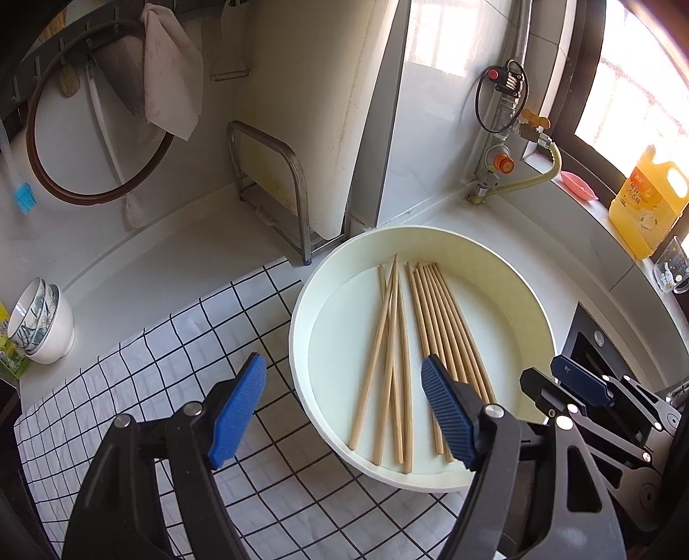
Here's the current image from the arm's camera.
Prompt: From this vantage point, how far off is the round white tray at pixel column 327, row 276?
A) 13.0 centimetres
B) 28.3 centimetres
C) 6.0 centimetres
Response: B)

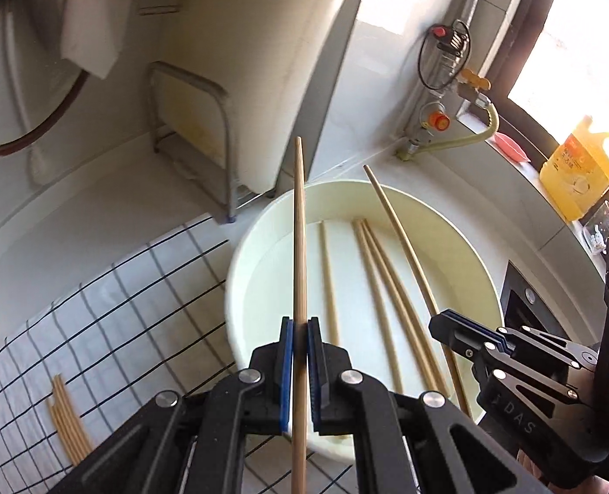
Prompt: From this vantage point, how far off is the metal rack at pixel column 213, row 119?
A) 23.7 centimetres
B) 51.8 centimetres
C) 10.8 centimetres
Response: A)

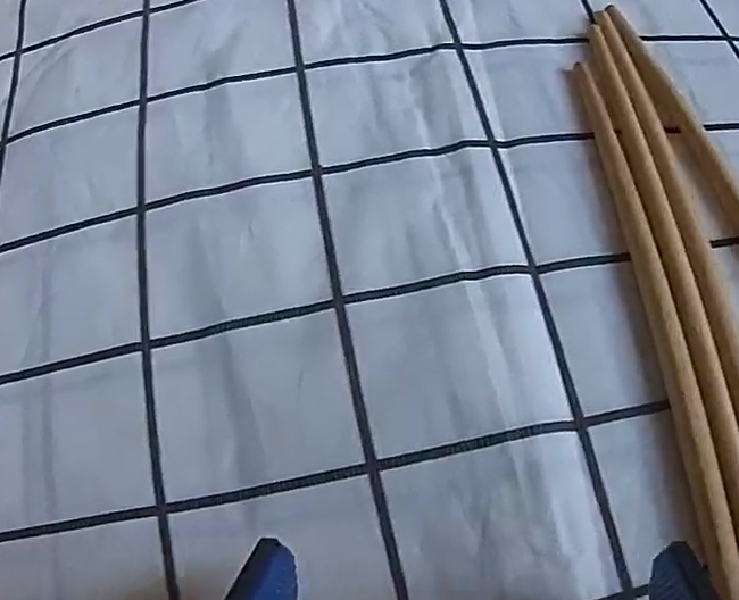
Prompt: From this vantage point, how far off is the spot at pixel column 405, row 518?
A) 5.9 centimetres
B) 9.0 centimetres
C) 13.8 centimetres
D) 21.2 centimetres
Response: C)

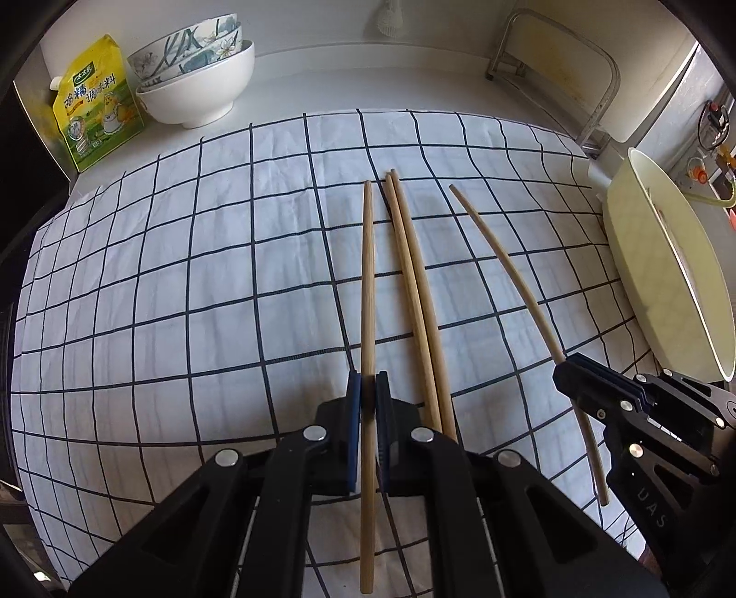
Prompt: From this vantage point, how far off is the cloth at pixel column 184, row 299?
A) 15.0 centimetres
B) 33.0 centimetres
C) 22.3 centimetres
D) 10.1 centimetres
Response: A)

